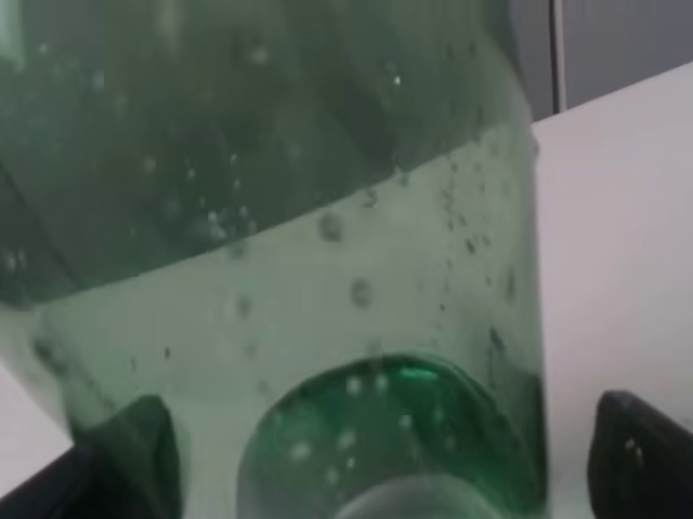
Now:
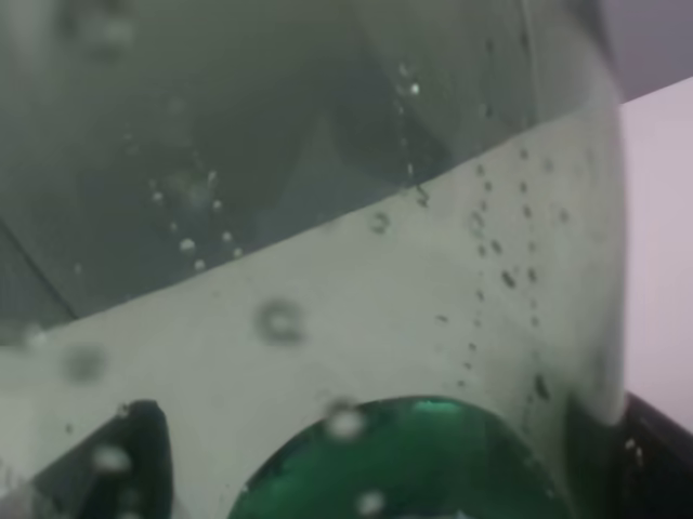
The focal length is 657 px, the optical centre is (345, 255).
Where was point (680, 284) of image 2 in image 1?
[631, 269]
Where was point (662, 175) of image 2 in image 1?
[620, 172]
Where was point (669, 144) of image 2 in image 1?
[628, 144]
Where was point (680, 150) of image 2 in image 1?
[638, 150]
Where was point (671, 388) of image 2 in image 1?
[619, 359]
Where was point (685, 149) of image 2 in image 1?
[643, 149]
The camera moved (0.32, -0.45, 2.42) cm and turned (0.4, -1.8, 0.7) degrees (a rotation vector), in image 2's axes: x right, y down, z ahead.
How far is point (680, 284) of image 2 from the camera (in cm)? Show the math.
Same point in image 1: (631, 269)
Lens distortion: small
Corrected for the turn = (631, 269) rotated by (-0.4, 1.8, -0.7) degrees = (656, 270)
Disparity in x = 656 − 680 = -24 px
Pixels from centre = 656 − 345 = 311 px
Depth = (focal length × move right − pixels from centre × move ahead) ÷ disparity = (657 × 0.32 − 311 × 2.42) ÷ (-24) = (210.24 − 752.62) ÷ (-24) = -542.38 ÷ (-24) = 22.6 cm
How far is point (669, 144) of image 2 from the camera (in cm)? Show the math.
Same point in image 1: (628, 144)
Lens distortion: small
Corrected for the turn = (628, 144) rotated by (-0.4, 1.8, -0.7) degrees = (651, 144)
Disparity in x = 651 − 669 = -18 px
Pixels from centre = 651 − 345 = 306 px
Depth = (focal length × move right − pixels from centre × move ahead) ÷ disparity = (657 × 0.32 − 306 × 2.42) ÷ (-18) = (210.24 − 740.52) ÷ (-18) = -530.28 ÷ (-18) = 29.5 cm
